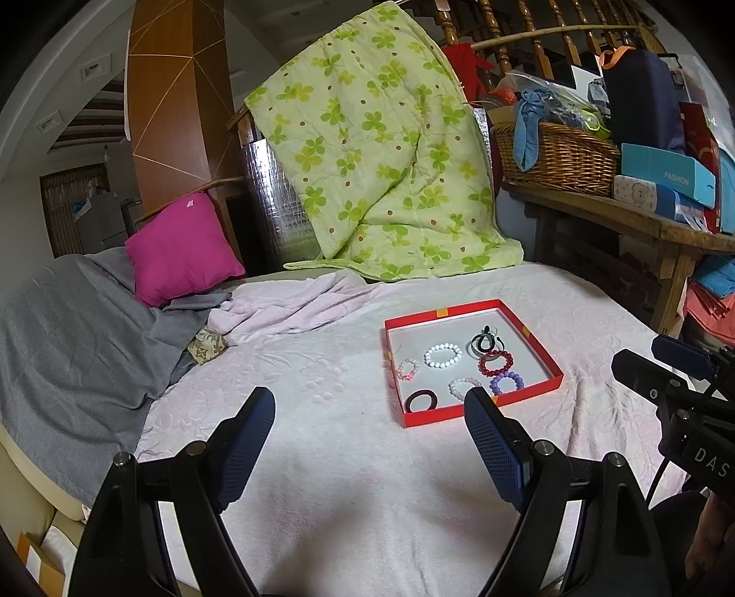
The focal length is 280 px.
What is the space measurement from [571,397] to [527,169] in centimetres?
64.0

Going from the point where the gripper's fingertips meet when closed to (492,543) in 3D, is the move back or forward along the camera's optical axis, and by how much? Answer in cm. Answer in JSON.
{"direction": "forward", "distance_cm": 7.7}

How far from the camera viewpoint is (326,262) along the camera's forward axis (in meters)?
0.90

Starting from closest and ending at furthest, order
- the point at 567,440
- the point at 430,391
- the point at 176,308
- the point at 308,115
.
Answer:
1. the point at 567,440
2. the point at 430,391
3. the point at 176,308
4. the point at 308,115

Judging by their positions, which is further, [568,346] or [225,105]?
[225,105]

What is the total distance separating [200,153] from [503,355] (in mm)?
1116

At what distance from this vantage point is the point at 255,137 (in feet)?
3.12

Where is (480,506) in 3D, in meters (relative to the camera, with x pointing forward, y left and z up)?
(0.251, -0.131, -0.221)

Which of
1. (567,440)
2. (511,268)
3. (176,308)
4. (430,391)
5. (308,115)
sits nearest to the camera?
(567,440)

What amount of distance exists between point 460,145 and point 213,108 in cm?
100.6

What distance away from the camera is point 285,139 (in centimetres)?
89.6

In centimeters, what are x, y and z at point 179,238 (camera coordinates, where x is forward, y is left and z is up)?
(74.2, 60.5, 24.8)

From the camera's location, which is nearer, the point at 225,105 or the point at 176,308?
the point at 176,308

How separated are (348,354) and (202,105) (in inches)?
41.29

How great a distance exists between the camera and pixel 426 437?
1.172 feet

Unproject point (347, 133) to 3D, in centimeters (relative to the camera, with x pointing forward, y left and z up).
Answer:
(89.1, 7.2, 67.5)

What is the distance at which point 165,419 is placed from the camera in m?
0.46

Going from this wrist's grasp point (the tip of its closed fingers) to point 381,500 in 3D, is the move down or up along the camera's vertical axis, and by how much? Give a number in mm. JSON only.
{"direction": "down", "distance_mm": 189}

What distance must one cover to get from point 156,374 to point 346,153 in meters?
0.95

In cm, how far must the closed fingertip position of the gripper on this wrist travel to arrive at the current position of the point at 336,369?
40.3

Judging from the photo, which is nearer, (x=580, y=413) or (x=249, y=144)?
(x=580, y=413)

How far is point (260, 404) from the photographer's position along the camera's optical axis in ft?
0.33

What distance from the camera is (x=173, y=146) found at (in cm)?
73.3

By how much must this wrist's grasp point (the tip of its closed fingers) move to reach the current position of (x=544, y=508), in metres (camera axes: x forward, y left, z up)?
(-0.084, -0.044, -0.013)

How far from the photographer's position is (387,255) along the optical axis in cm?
94.9

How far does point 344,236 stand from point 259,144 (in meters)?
0.55

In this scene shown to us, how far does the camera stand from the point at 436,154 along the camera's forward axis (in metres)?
0.93
